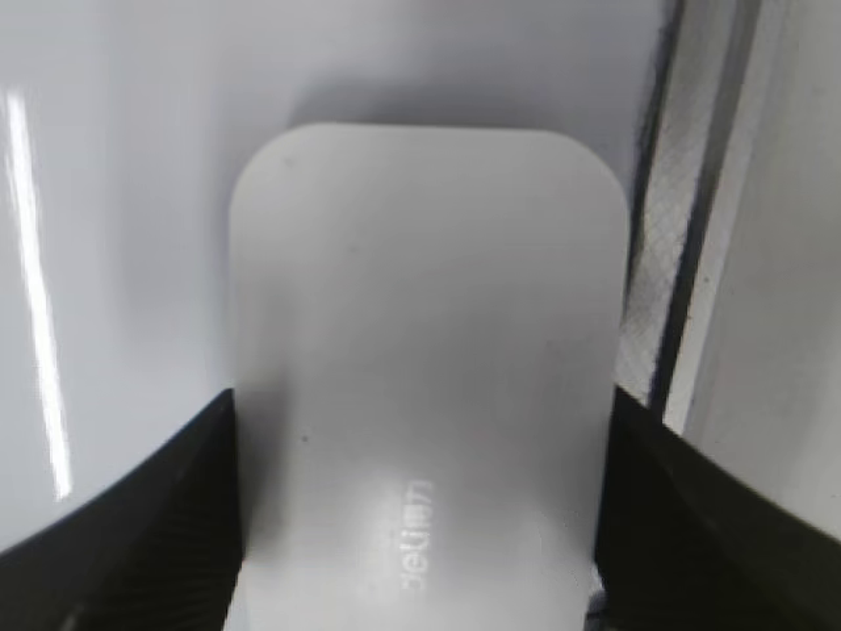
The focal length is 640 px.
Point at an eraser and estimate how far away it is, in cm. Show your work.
Position in the image: (421, 291)
Edges: (235, 377), (610, 377)
Span in the image = 610 - 235 = 375 px
True span ≈ 5.9 cm
Distance = focal length * true span / span in the image = 640 * 5.9 / 375 = 10.1 cm
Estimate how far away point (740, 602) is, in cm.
6.5
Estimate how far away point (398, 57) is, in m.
0.12
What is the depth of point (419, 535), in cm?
10.6
